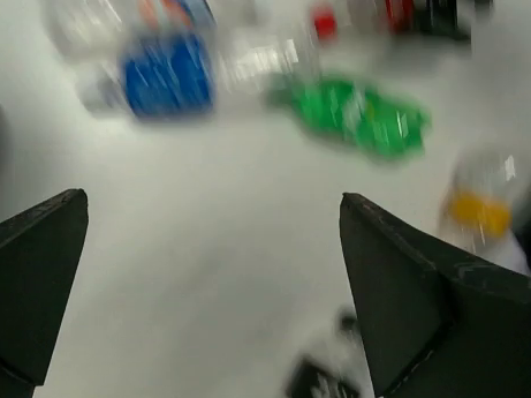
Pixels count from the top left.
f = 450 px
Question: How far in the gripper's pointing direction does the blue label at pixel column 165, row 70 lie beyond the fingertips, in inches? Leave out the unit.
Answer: 8.2

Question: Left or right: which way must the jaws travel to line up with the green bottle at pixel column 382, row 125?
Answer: right

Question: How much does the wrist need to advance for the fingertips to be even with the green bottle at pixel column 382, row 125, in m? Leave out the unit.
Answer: 0.205

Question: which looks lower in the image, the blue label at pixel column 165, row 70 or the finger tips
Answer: the finger tips

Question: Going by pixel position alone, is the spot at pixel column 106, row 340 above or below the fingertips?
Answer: below

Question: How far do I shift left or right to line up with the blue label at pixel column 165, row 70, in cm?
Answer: 4.8 to the left

